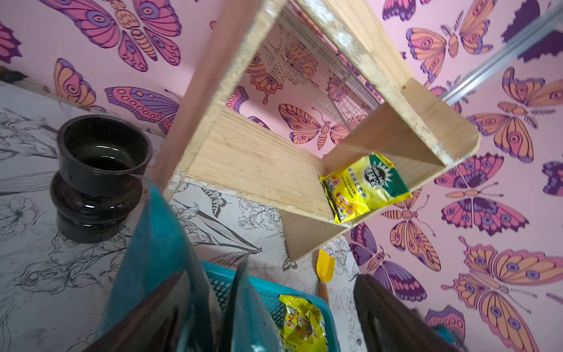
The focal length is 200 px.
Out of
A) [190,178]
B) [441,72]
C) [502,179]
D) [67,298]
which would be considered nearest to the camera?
[190,178]

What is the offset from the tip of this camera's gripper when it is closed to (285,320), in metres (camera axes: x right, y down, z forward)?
(0.022, 0.188, 0.245)

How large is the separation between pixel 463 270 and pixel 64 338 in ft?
2.93

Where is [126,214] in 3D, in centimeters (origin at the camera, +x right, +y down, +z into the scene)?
(-21.7, 5.9, 29.5)

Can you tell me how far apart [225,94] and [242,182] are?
0.14 meters

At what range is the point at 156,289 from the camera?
7.5 centimetres

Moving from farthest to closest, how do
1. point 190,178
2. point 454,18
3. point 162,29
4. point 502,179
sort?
point 502,179, point 454,18, point 162,29, point 190,178

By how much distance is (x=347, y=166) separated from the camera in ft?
1.46

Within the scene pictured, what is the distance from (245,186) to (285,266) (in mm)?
334

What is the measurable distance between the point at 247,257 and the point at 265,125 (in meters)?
0.36

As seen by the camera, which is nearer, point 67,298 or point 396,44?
point 67,298

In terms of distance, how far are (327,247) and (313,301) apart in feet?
1.10

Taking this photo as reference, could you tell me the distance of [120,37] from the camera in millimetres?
397

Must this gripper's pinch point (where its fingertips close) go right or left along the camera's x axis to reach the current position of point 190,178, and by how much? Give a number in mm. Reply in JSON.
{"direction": "left", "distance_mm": 101}

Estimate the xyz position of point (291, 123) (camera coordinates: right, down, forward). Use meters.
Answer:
(0.060, -0.150, 0.642)

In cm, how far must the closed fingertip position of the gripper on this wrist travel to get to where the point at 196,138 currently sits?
16.0

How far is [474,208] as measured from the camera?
0.59 m

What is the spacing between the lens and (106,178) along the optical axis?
225 millimetres

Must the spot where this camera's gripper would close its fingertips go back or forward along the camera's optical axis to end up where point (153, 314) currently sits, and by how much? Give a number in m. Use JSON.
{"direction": "back", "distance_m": 0.028}

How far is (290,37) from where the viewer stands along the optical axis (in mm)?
457

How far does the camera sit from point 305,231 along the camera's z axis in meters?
0.54

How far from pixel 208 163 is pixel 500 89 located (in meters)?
0.89

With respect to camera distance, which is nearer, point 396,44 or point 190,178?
point 190,178

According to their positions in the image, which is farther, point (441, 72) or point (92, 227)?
point (441, 72)

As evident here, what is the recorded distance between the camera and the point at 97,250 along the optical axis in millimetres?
317

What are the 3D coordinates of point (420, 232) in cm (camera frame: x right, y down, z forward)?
(51.3, 19.3, 68.1)

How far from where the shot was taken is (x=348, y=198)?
412mm
